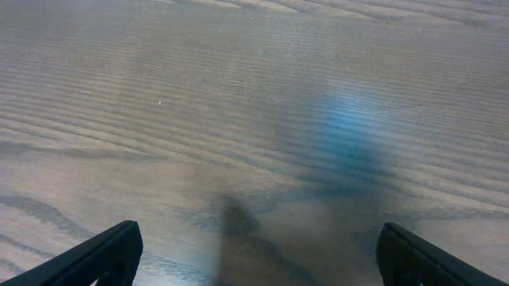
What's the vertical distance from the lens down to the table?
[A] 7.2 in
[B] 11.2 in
A
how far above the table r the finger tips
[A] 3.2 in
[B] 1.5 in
A
